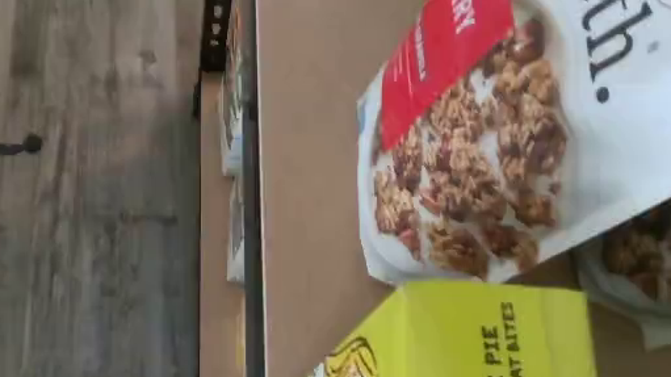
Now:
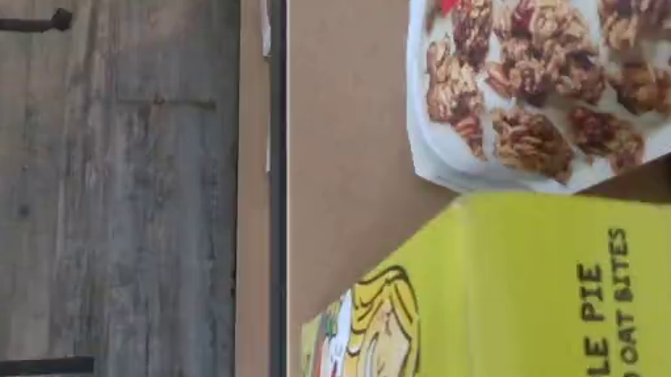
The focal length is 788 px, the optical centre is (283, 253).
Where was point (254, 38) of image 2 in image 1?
[213, 159]
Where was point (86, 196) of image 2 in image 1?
[52, 307]
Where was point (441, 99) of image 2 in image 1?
[387, 215]
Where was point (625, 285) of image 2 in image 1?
[514, 340]
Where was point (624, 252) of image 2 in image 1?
[512, 318]
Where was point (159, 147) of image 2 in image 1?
[124, 259]
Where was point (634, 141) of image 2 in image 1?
[531, 247]
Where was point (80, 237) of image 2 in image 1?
[47, 346]
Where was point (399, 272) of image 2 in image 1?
[362, 341]
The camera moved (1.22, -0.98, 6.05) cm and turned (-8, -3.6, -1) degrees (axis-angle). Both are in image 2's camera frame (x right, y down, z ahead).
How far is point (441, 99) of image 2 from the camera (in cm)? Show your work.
Same point in image 1: (387, 215)
Lens distortion: small
Corrected for the turn = (387, 215) rotated by (8, 3.6, 1) degrees = (442, 105)
Shift in y = 105 - 99 = 6 px, too small to triangulate
Depth ≈ 26.4 cm
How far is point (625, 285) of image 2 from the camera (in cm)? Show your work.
Same point in image 1: (514, 340)
Lens distortion: small
Corrected for the turn = (514, 340) rotated by (8, 3.6, 1) degrees = (567, 235)
Shift in x = 567 - 625 = -58 px
Pixels from centre = 567 - 283 = 284 px
Depth = (focal length * move right - pixels from centre * move ahead) / shift = (788 * 1.22 - 284 * 6.05) / (-58) = (961.36 - 1718.2) / (-58) = -756.84 / (-58) = 13.0 cm
